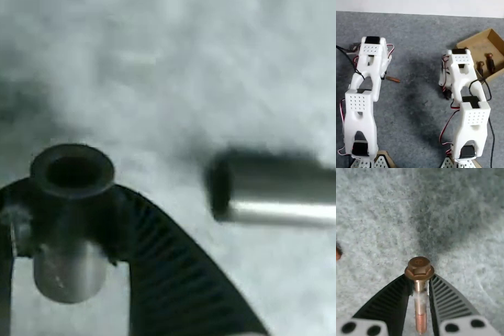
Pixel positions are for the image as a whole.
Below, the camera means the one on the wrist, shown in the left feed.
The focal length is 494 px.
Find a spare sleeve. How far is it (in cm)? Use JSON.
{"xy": [278, 191], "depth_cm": 12.8}
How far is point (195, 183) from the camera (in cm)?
14.2
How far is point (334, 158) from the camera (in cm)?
14.1
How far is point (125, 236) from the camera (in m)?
0.108
